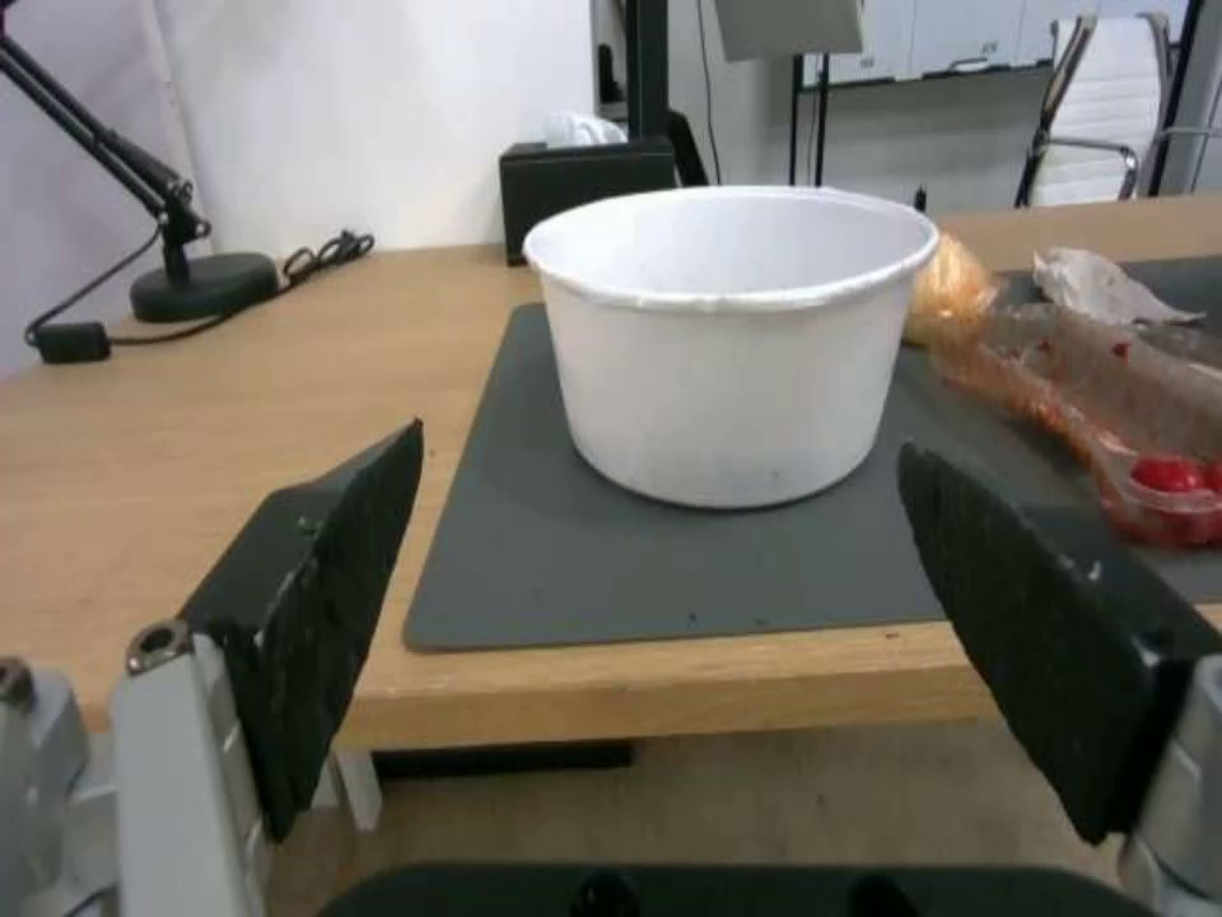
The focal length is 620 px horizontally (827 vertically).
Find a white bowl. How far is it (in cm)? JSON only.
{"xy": [731, 339], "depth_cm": 26.7}
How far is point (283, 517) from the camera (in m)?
0.092
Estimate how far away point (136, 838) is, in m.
0.057
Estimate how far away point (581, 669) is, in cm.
25.3
